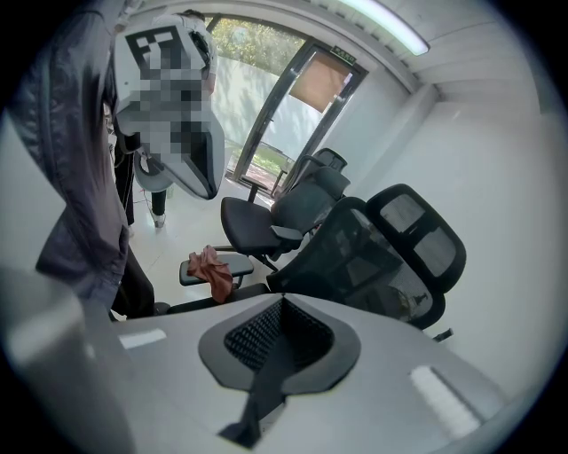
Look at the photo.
From the lens, point x=209, y=293 is about 814 mm away.
The z-distance from the camera to point x=265, y=168 is 2104 mm.
From the lens, point x=240, y=173 is about 2080 mm away.
Along the camera's viewing axis, point x=345, y=237 is 437 mm out.
The z-distance from the camera to point x=316, y=240 is 490 mm.
In this image, the depth of point x=209, y=270 is roughly 338 mm.
The 3D distance between point x=345, y=237 and point x=265, y=168 comes to 2024 mm.
The scene depth at point x=364, y=152 is 1428 mm.
